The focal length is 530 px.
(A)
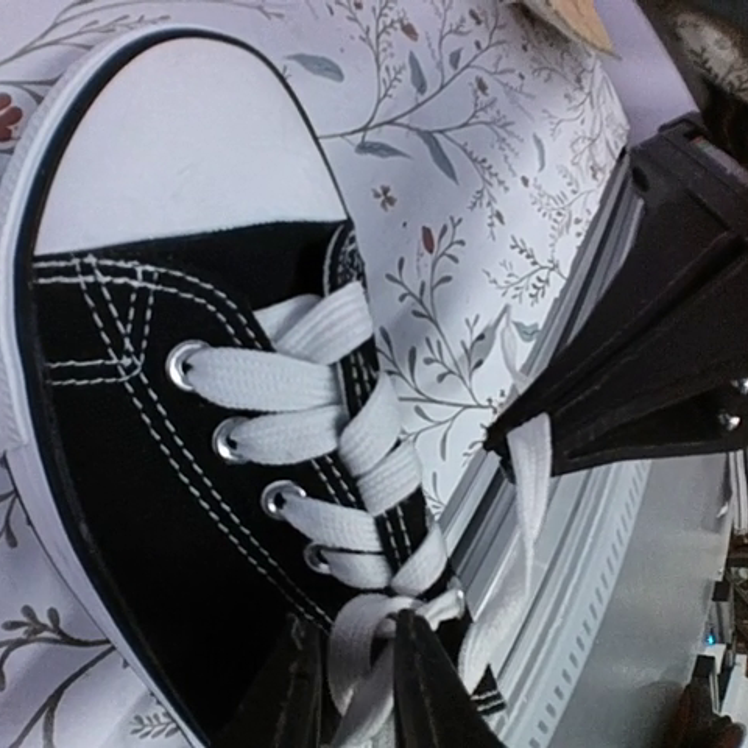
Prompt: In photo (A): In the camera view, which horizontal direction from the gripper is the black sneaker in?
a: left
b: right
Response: a

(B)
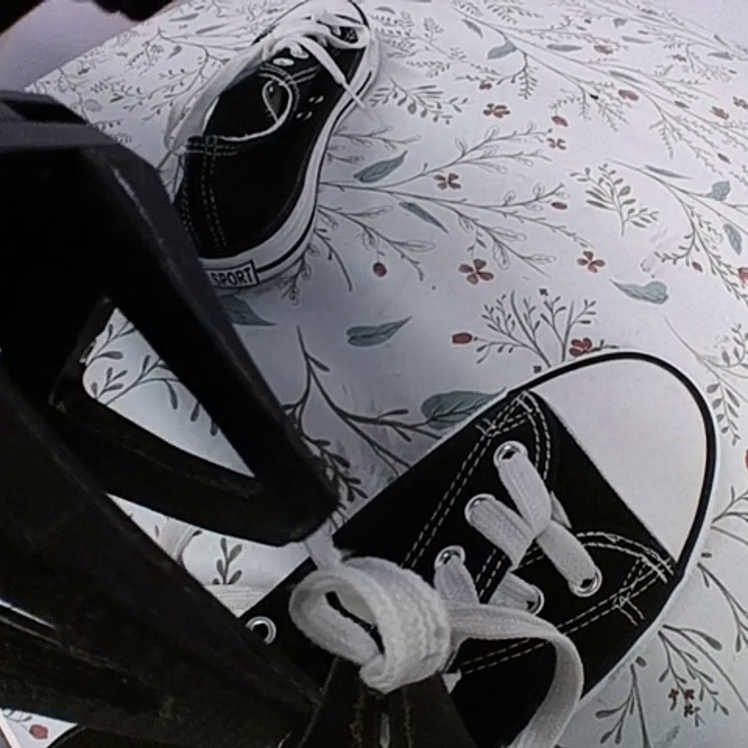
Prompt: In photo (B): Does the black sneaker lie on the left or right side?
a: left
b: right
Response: b

